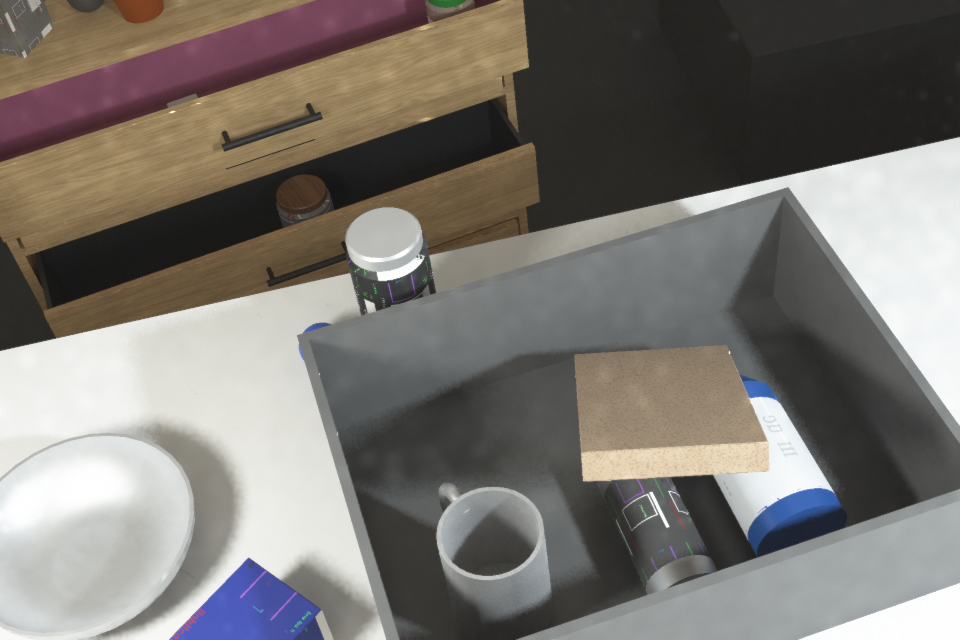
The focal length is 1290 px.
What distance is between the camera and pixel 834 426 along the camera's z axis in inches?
39.47

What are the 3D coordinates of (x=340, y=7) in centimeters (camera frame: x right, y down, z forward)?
(-21.0, -47.0, 194.1)

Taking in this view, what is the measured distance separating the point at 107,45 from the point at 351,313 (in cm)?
88.8

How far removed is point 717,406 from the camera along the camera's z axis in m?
0.860

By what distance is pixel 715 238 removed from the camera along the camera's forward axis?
1020mm

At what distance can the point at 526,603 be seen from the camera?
0.868 metres

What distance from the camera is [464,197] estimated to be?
2.060 m

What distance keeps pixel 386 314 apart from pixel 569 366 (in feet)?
0.592

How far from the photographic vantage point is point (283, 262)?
200.9 centimetres

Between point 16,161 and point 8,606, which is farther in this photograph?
point 16,161

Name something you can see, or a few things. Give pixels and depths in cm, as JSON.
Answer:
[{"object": "mug", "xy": [492, 548], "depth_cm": 93.2}, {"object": "box", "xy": [666, 415], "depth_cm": 85.2}]

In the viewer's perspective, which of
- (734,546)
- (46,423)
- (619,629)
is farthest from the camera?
(46,423)

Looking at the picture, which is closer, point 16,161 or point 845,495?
point 845,495

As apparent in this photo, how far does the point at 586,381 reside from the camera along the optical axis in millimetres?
927

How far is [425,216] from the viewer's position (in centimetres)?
205.6

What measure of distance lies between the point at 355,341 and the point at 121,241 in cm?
123.0

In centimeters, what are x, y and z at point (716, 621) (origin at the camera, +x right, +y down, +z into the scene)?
(15.3, 19.5, 83.3)

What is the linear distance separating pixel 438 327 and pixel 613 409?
18.3cm
